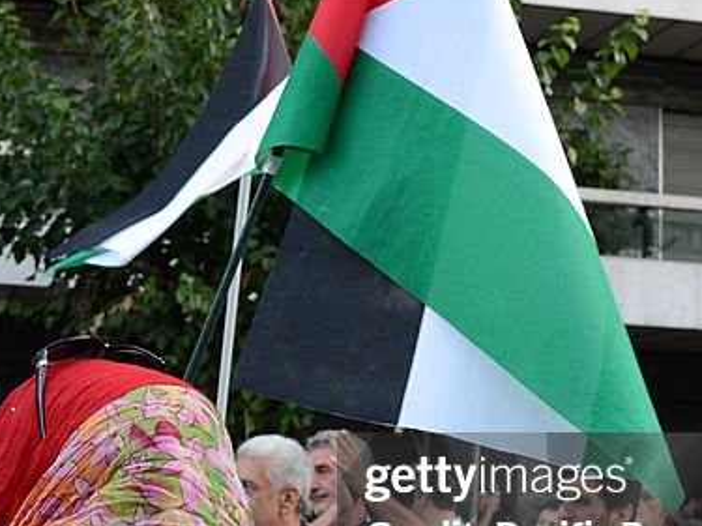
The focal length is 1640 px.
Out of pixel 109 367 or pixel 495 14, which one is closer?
pixel 109 367

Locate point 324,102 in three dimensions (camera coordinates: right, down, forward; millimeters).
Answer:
(-69, -408, 4203)

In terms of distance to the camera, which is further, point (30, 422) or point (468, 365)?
point (468, 365)

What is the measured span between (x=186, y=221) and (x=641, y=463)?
672cm

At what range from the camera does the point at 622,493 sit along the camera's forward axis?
4.96 meters

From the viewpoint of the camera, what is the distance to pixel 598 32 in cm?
1935

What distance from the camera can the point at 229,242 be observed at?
9957 mm

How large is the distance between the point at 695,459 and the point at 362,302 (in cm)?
240

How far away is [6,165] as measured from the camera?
10.4 metres

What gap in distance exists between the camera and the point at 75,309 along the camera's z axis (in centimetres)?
1084

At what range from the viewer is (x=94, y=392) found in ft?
6.09

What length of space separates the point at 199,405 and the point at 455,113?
2287 millimetres

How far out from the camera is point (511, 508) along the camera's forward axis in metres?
5.15

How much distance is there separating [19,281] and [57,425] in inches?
562

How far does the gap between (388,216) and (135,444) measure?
7.55 ft

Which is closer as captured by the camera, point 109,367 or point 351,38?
point 109,367

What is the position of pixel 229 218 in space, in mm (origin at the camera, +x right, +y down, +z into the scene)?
(-756, -279, 10194)

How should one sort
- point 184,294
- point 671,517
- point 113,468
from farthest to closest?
point 184,294 → point 671,517 → point 113,468

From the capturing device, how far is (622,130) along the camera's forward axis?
19863mm

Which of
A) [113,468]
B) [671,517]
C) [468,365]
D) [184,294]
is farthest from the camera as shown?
[184,294]

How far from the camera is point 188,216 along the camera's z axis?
1005 cm

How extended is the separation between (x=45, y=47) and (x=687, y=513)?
1327 cm

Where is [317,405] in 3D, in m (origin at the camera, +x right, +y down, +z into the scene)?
(-0.08, 0.33, 3.79)
